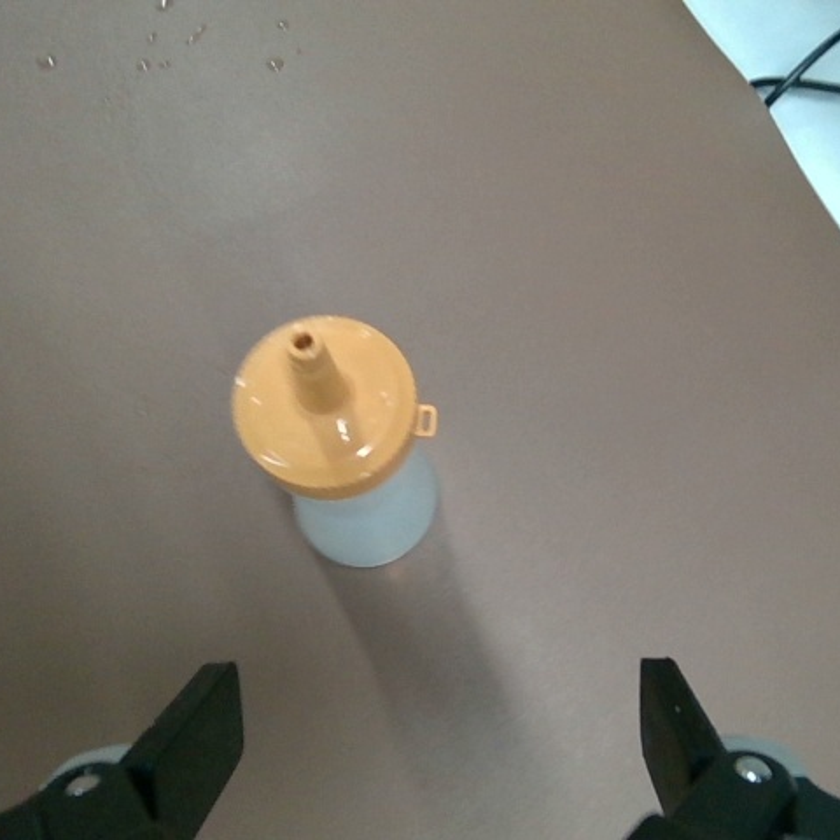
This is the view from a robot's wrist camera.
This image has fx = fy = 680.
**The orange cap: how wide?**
2.0 in

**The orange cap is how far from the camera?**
7.5 in

